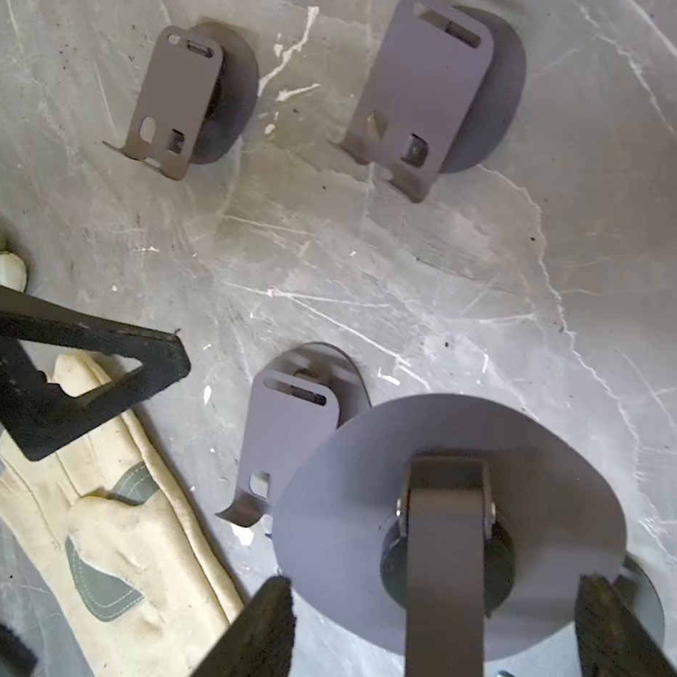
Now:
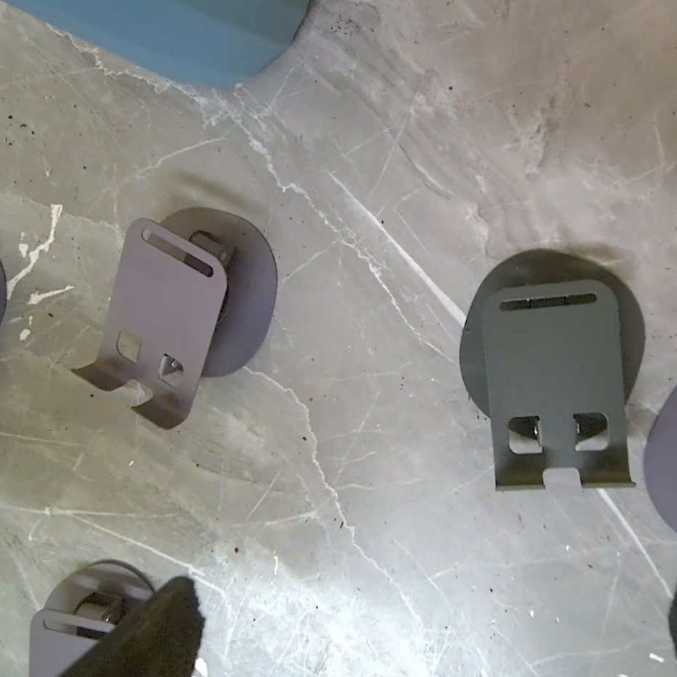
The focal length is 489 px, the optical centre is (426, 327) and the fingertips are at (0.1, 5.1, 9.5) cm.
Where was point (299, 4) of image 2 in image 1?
out of view
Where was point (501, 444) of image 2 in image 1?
out of view
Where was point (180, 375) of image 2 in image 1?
[424, 158]
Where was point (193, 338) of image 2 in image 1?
[445, 116]
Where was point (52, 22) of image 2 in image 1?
out of view
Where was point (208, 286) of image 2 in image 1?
[472, 59]
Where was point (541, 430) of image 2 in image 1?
out of view
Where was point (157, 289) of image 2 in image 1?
[417, 67]
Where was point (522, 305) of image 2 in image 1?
out of view
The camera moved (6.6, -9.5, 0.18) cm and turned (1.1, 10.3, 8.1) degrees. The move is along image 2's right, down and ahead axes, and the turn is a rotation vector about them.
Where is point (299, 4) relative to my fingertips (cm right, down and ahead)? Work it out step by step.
Same point in image 1: out of view, so can't triangulate
Depth ≈ 23.7 cm
Right of the camera ≈ -6.2 cm
Down from the camera ≈ -14.6 cm
Offset = (right, down, depth) − fingertips = (-6.2, -14.6, 23.7) − (0.1, 5.1, 9.5) = (-6.3, -19.7, 14.2) cm
If I closed now, would that point be between the fingertips? no
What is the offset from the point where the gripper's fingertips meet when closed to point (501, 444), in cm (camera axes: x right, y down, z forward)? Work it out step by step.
Same point in image 1: out of view, so can't triangulate
Depth ≈ 22.6 cm
Right of the camera ≈ 3.5 cm
Down from the camera ≈ 5.1 cm
Offset = (right, down, depth) − fingertips = (3.5, 5.1, 22.6) − (0.1, 5.1, 9.5) = (3.4, 0.0, 13.1) cm
If I closed now, would that point be between the fingertips? no
